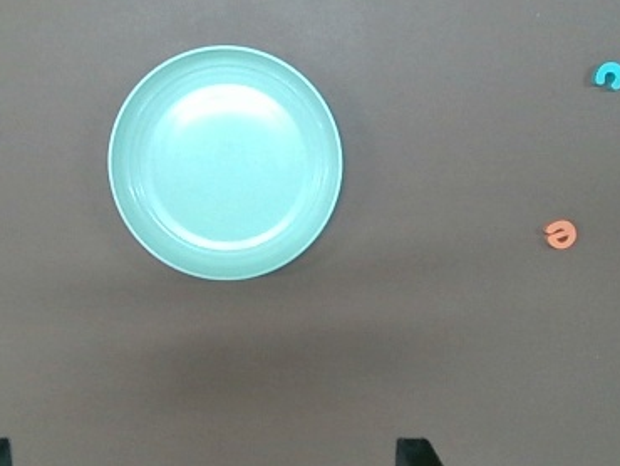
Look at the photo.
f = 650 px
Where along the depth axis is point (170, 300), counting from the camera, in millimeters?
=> It's 581 mm away.
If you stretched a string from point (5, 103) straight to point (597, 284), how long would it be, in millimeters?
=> My estimate is 549 mm.
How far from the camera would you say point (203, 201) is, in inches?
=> Roughly 22.2 in.
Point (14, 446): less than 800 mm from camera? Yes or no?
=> yes
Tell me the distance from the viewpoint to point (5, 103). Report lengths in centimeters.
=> I'd estimate 54.2 cm.
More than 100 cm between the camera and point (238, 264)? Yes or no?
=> no
